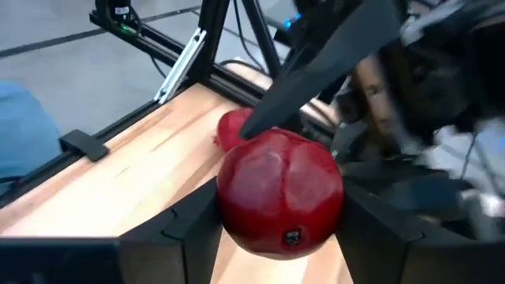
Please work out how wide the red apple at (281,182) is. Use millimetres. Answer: 42
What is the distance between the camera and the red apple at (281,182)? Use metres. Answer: 0.079
